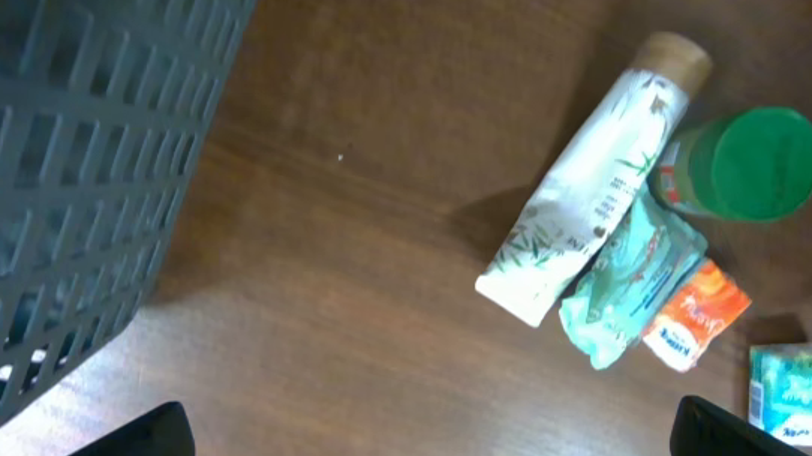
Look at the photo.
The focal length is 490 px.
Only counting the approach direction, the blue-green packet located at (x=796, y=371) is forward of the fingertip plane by 21.4 centimeters.
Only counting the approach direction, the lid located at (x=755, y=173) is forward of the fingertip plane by 20.2 centimeters.
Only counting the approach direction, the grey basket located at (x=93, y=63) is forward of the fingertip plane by 11.3 centimeters.
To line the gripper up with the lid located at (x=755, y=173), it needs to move 18.6 centimeters to the right.
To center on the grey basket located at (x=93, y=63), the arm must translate left.
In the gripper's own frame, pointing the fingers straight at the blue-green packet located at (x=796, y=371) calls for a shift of 26.9 centimeters to the right and 16.4 centimeters down.
